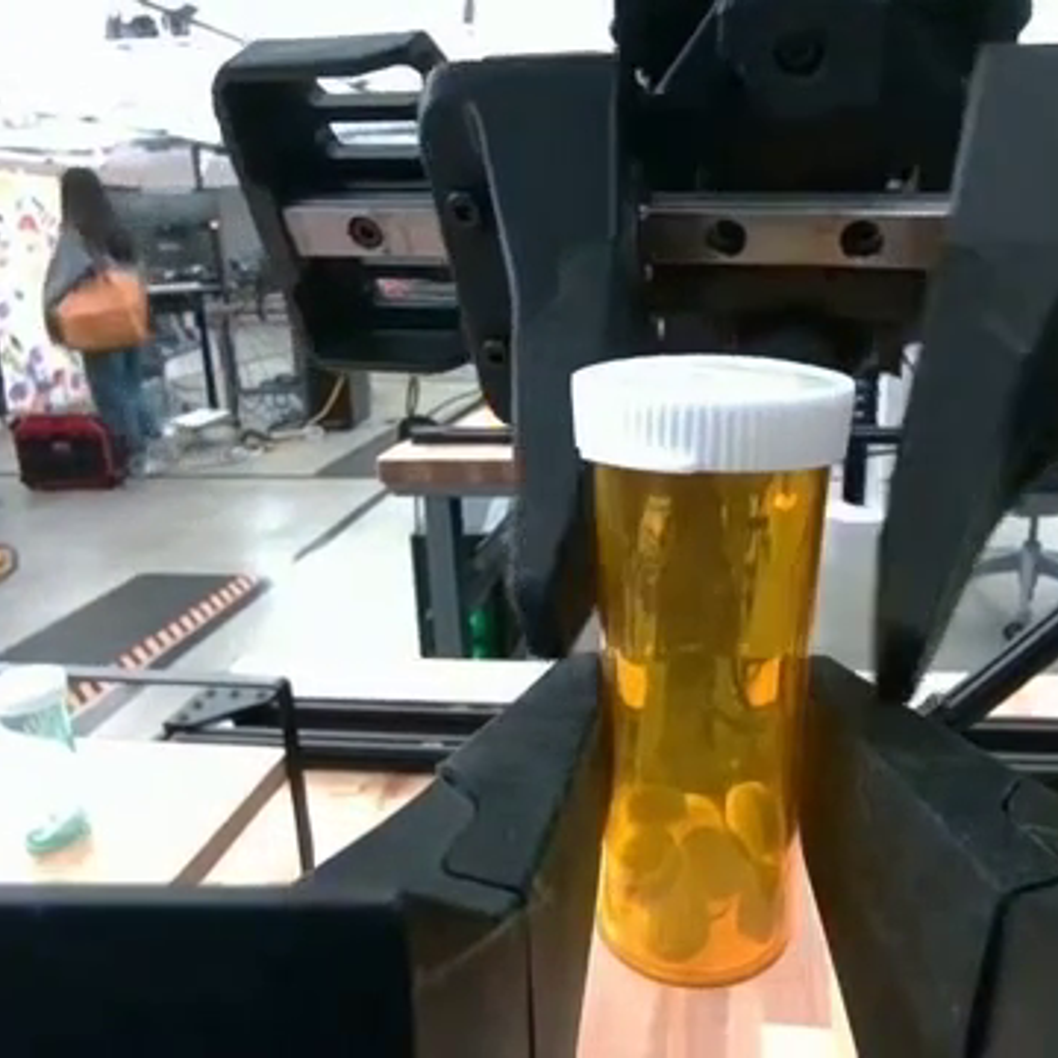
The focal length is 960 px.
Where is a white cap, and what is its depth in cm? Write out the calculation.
Pixel: (674, 412)
Edges: (574, 414), (850, 414)
Apparent span = 850 - 574 = 276 px
True span ~ 2.5 cm
Depth = focal length * true span / apparent span = 960 * 2.5 / 276 = 8.7 cm
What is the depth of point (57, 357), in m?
4.678
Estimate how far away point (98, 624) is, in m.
2.958
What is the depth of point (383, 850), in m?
0.062
